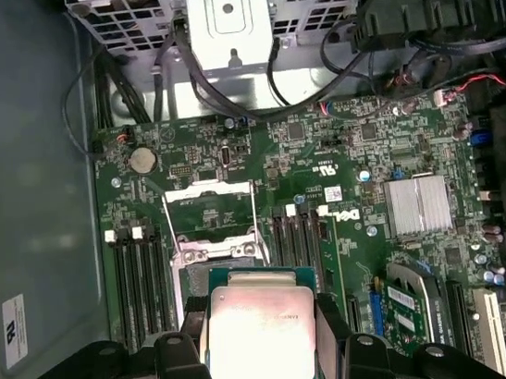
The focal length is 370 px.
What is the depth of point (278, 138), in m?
0.29
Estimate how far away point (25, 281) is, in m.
0.19
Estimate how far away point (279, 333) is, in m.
0.14
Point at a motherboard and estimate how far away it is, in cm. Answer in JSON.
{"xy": [368, 201], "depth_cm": 28.9}
